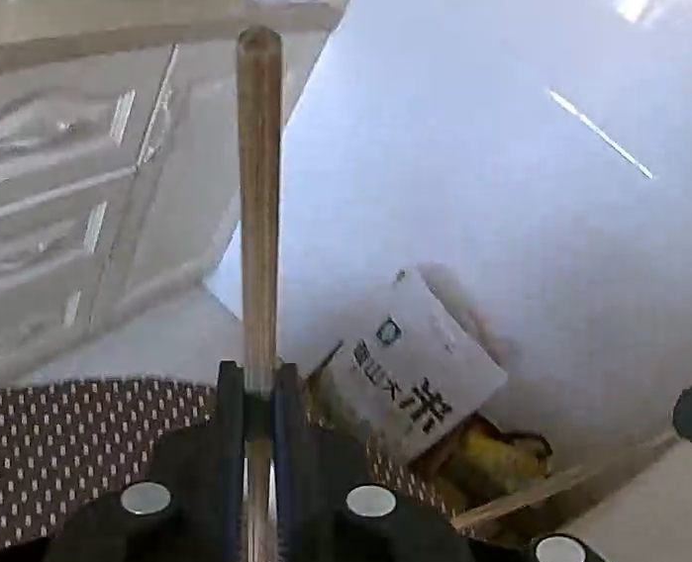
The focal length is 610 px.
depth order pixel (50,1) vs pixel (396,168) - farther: Pixel (396,168).
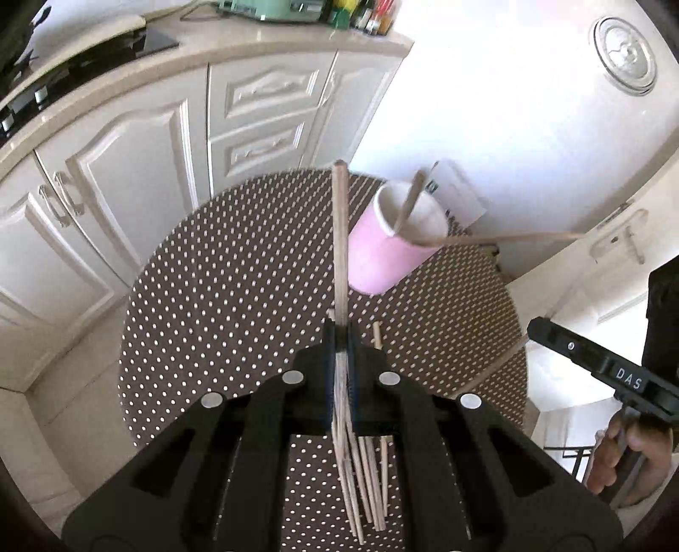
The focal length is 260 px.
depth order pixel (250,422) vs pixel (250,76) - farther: Pixel (250,76).
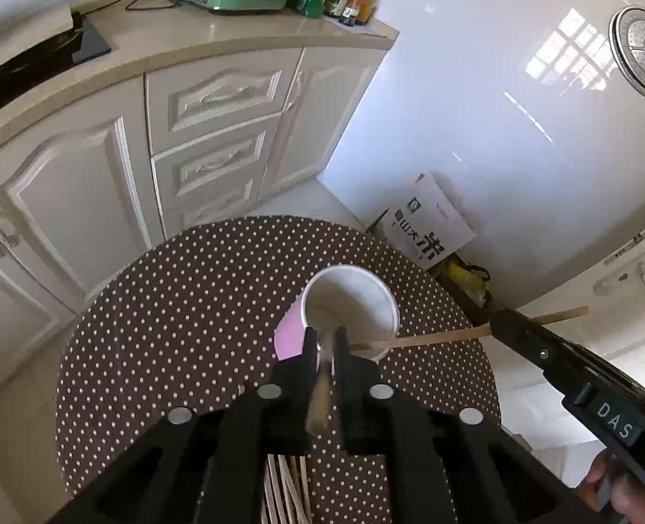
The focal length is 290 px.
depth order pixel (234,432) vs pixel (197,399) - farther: Pixel (197,399).
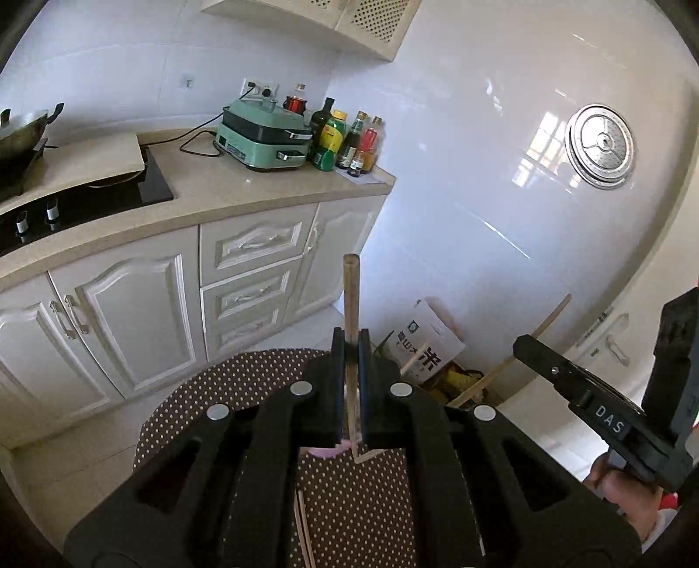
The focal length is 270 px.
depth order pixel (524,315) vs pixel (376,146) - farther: Pixel (376,146).
